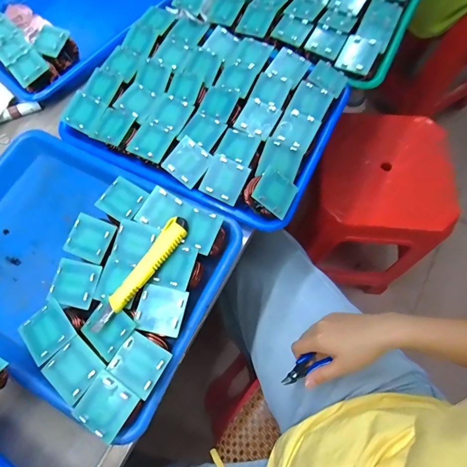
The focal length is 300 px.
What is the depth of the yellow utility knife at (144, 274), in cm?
30.7
